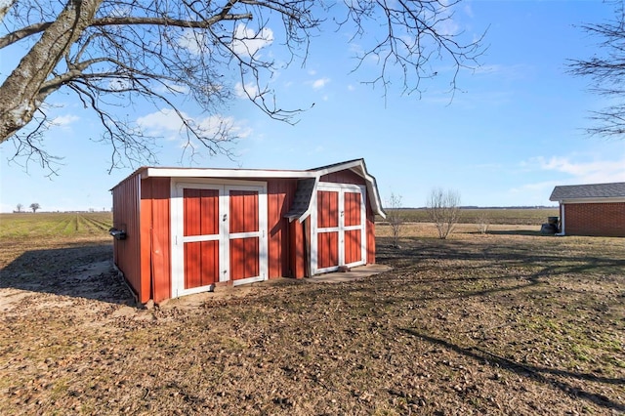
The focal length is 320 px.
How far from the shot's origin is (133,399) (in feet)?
9.59

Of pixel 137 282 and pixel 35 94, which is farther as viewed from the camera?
pixel 137 282

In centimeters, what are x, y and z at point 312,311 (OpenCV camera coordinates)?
(-1, 175, 542)

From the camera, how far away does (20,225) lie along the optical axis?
37.2 meters

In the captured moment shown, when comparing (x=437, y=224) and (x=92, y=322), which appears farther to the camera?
(x=437, y=224)

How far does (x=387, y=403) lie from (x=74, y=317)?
527cm

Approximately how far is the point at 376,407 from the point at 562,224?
22625 mm

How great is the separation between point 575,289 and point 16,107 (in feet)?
29.4

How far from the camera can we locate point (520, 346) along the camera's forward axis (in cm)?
394

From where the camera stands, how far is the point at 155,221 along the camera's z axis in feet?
19.7

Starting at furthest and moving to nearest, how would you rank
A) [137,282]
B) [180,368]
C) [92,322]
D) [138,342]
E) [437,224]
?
1. [437,224]
2. [137,282]
3. [92,322]
4. [138,342]
5. [180,368]

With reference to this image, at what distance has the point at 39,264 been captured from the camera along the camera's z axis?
10852 mm

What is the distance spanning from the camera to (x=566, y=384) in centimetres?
308

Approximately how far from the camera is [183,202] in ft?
21.0

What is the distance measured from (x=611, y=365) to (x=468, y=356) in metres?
1.45

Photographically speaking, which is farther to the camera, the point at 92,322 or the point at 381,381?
the point at 92,322

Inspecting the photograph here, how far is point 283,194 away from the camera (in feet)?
26.7

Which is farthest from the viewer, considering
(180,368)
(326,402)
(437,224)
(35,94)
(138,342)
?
(437,224)

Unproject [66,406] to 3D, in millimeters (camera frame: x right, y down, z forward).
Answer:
(-2179, 1763, 2838)

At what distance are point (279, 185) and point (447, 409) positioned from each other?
20.1 ft

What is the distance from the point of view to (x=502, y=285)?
695 cm

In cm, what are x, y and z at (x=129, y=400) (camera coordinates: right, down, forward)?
(-166, 175, 291)

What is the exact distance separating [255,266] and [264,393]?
468cm
